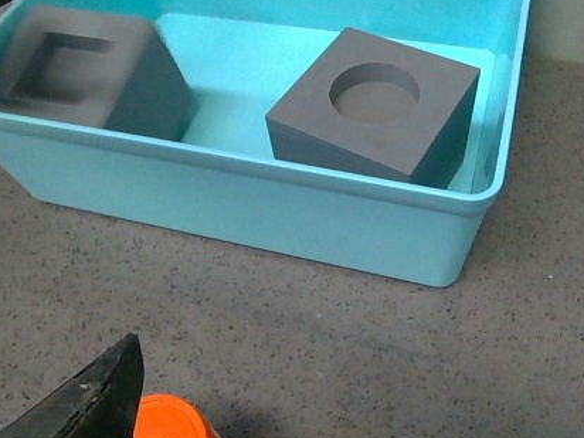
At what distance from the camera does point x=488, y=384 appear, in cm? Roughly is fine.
29 centimetres.
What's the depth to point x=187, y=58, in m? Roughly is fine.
The depth is 0.48 metres.
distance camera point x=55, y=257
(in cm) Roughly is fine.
Looks like 38 centimetres.
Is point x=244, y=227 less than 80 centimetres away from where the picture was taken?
Yep
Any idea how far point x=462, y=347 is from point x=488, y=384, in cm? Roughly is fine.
Somewhere around 2 centimetres.
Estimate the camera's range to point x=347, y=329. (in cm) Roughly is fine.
Around 32 centimetres.
